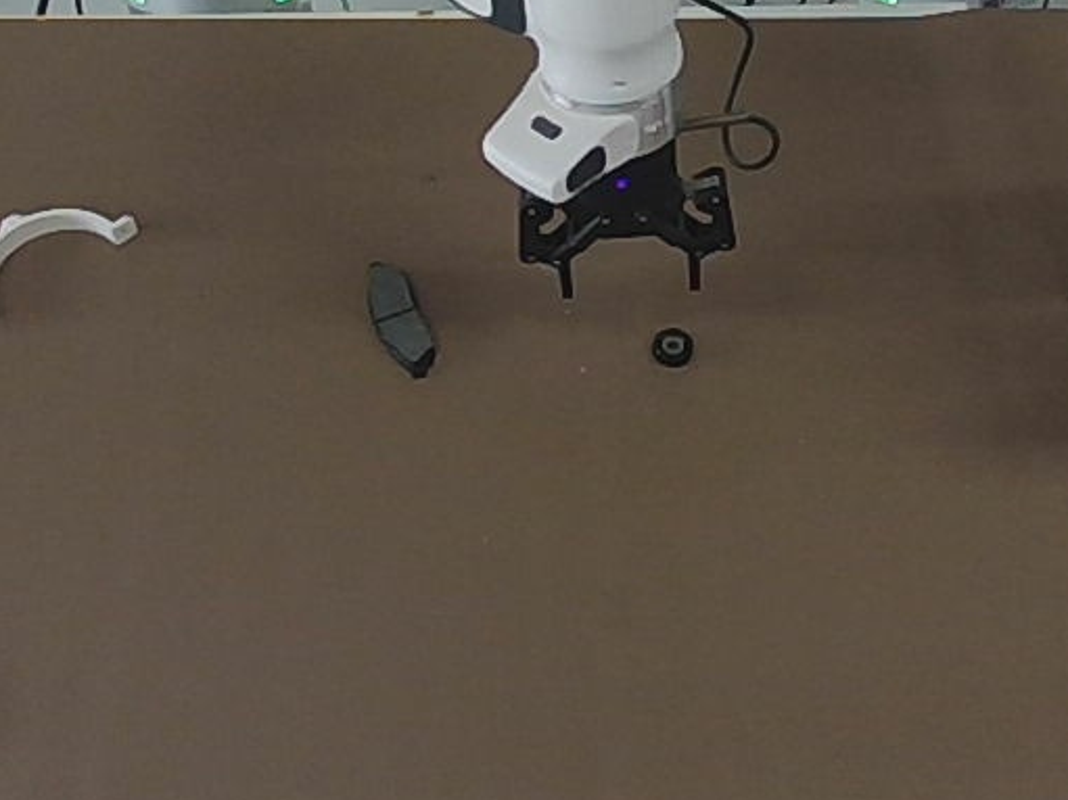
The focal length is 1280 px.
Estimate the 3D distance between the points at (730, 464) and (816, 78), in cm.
41.8
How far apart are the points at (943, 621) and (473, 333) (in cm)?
41.5
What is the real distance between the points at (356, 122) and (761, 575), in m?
0.547
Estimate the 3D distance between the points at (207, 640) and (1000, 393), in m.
0.618
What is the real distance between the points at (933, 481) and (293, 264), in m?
0.542
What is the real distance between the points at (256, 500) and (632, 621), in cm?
28.9
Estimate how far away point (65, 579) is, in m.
0.903
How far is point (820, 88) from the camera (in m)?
1.202
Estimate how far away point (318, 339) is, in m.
1.024
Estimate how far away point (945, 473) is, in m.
0.967
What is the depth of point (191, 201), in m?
1.105
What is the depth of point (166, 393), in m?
0.995
